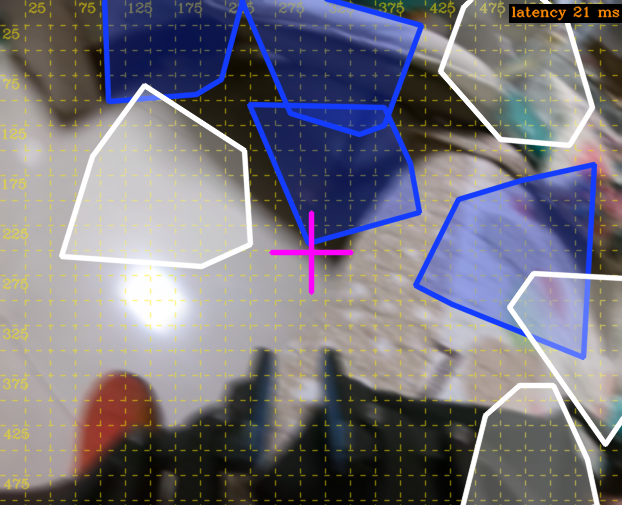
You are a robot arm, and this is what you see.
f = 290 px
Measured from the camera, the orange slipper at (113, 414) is 0.262m away.
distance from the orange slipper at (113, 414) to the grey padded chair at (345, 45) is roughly 0.585m
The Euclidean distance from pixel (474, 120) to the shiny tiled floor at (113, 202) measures 0.680m.
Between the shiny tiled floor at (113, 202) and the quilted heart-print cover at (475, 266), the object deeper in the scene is the shiny tiled floor.
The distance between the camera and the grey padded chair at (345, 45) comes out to 0.314m.
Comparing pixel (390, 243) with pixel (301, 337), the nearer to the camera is pixel (301, 337).
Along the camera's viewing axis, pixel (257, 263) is 0.540m out.
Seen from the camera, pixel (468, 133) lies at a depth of 0.358m.
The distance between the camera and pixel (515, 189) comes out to 0.329m.
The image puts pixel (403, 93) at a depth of 0.339m.
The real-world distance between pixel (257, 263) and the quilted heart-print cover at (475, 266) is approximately 0.400m.
